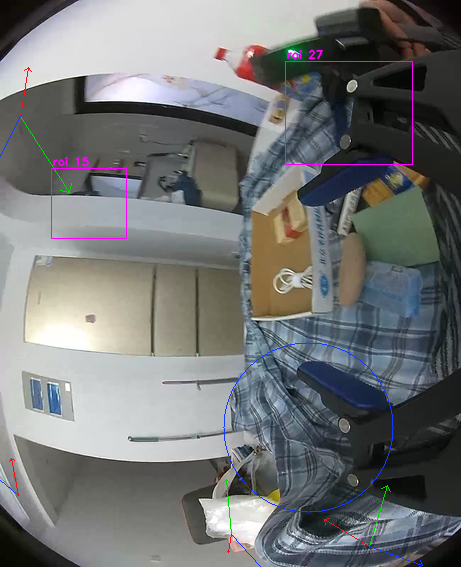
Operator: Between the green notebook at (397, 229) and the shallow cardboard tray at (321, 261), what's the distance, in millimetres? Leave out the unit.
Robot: 117
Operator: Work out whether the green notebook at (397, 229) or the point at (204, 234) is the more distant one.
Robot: point at (204, 234)
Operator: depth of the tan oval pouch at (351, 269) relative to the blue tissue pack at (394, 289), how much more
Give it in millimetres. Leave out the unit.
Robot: 35
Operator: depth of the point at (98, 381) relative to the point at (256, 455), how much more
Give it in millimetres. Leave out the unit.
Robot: 910
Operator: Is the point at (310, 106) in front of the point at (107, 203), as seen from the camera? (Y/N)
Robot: Y
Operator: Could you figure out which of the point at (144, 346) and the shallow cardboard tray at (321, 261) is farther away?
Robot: point at (144, 346)
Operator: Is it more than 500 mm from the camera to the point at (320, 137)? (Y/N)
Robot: N
